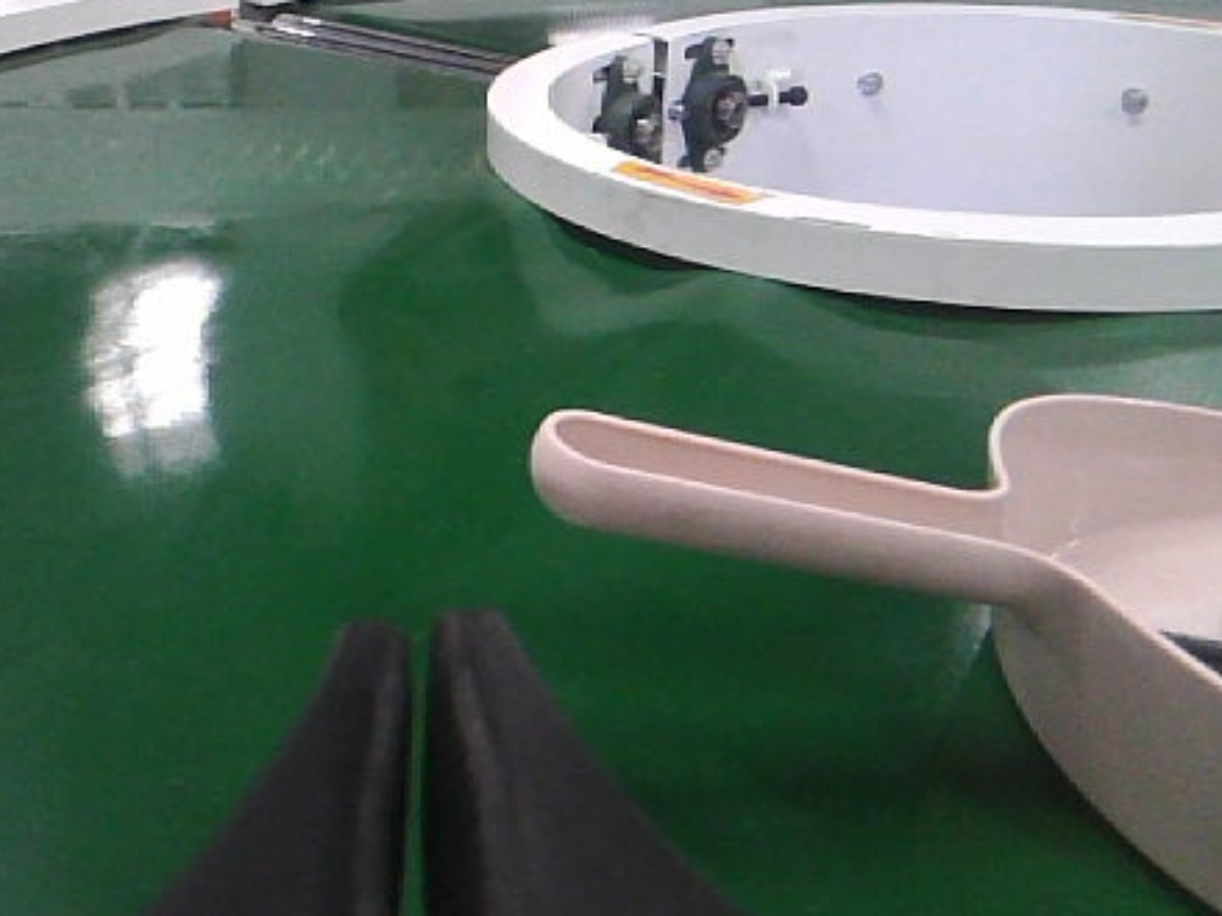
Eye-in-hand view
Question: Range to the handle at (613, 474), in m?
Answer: 0.306 metres

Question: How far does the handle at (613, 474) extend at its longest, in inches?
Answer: 4.8 inches

